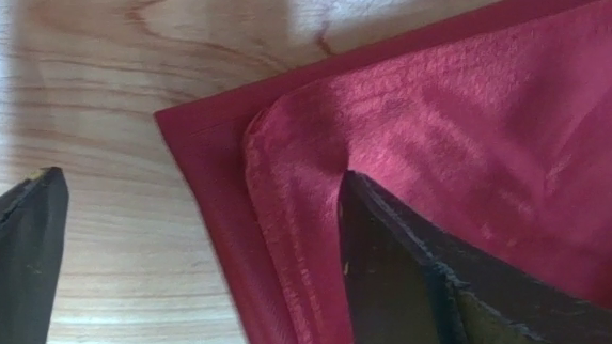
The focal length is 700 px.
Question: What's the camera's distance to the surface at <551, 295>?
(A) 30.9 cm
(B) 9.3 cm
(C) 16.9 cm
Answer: (B)

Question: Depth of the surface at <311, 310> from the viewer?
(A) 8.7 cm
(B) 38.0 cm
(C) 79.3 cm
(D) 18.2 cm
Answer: (D)

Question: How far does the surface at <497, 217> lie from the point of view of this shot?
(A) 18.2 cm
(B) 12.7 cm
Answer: (A)

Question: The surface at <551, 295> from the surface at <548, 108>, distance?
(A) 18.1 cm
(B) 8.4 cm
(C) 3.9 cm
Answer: (B)

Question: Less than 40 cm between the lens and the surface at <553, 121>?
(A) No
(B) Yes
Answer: (B)

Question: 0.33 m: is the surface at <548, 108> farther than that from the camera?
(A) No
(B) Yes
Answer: (A)

